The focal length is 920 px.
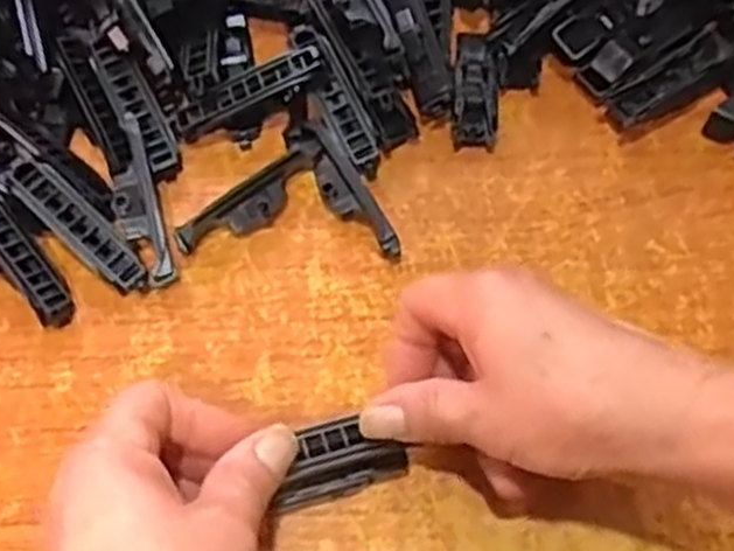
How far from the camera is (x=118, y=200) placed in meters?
0.41

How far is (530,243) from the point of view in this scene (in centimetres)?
43.1

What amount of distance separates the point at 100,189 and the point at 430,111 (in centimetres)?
16.3

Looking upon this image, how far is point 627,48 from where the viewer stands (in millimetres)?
449

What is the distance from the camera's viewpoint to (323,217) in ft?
1.42

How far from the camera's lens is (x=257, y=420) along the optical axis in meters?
0.39

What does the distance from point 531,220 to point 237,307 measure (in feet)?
0.47

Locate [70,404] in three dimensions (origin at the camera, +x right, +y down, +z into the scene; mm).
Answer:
(-124, 54, 386)

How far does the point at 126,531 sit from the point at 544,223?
9.63 inches

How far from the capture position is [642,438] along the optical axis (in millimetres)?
287

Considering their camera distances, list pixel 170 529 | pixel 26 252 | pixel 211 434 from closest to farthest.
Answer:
1. pixel 170 529
2. pixel 211 434
3. pixel 26 252

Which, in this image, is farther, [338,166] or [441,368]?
[338,166]

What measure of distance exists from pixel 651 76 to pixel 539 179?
0.07 meters

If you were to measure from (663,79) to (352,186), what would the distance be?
0.544 ft

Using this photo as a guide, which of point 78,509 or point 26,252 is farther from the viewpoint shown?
point 26,252

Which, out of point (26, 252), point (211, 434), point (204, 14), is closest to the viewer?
point (211, 434)

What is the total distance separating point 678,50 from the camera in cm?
45.2

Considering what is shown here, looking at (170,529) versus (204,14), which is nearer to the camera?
(170,529)

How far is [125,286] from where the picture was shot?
40.5cm

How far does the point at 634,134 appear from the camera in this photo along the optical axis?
0.46 m

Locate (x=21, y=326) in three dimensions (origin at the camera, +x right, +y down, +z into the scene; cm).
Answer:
(-15.0, 2.2, 40.1)

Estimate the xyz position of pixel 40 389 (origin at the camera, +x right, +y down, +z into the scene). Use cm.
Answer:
(-13.8, 4.8, 38.8)

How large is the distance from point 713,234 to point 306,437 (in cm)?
22.1
